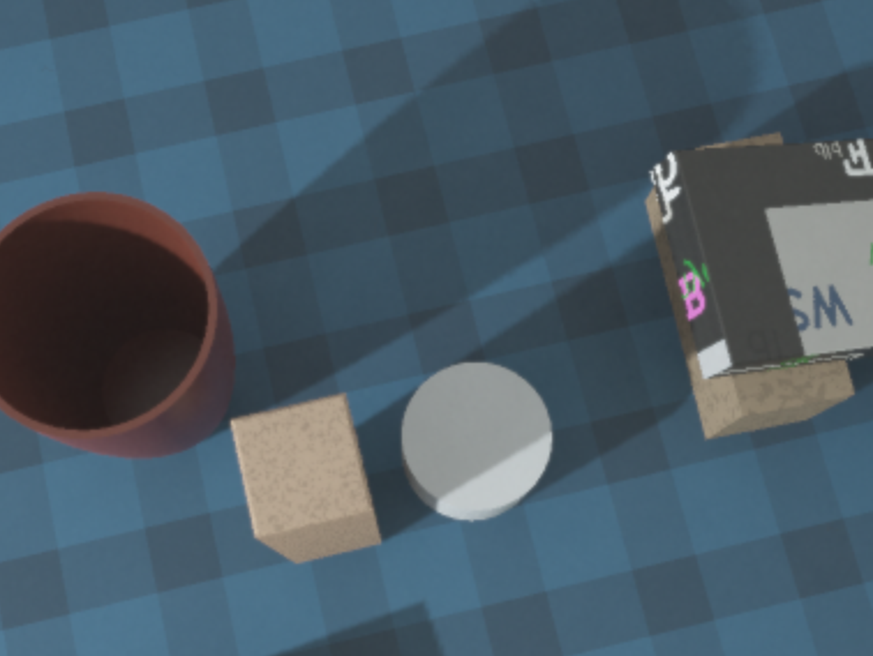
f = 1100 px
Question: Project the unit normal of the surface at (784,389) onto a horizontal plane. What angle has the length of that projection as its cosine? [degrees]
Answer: 90

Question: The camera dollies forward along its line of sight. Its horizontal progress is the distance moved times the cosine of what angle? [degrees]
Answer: 74

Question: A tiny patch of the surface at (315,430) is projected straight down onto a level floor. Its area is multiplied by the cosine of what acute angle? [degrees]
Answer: 0

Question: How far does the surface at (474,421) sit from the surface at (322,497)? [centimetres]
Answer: 7.9

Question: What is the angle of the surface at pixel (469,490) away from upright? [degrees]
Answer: 90

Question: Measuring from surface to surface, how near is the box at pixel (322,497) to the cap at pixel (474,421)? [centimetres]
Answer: 1.2

